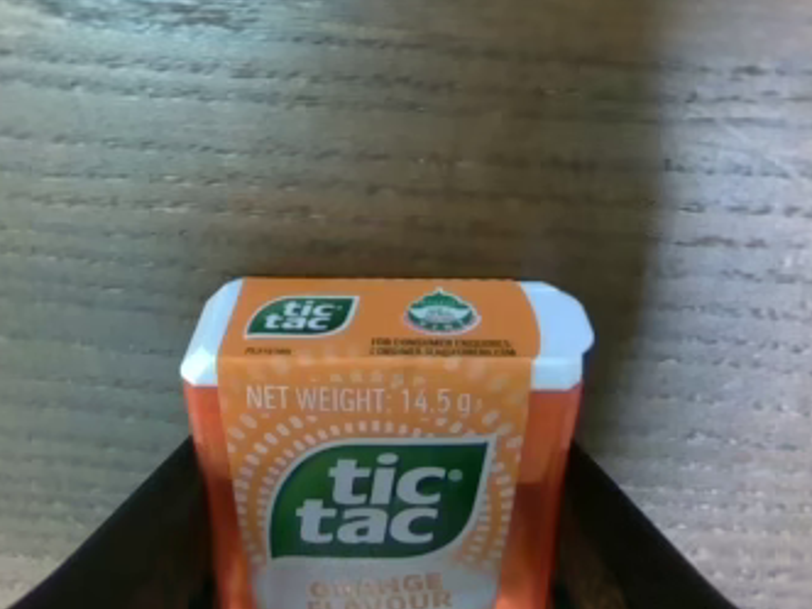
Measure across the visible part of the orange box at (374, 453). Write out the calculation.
Real size ≈ 3.4 cm
Edge pixels: (199, 453), (566, 453)
Apparent size = 566 - 199 = 367 px
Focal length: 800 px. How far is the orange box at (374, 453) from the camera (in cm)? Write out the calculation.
Distance from the camera = focal length × real size / apparent size = 800 × 3.4 / 367 = 7.4 cm
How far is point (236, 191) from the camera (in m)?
0.081
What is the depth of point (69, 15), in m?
0.075
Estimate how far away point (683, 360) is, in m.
0.088
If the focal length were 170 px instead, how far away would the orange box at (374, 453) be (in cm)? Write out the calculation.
Distance from the camera = focal length × real size / apparent size = 170 × 3.4 / 367 = 1.6 cm
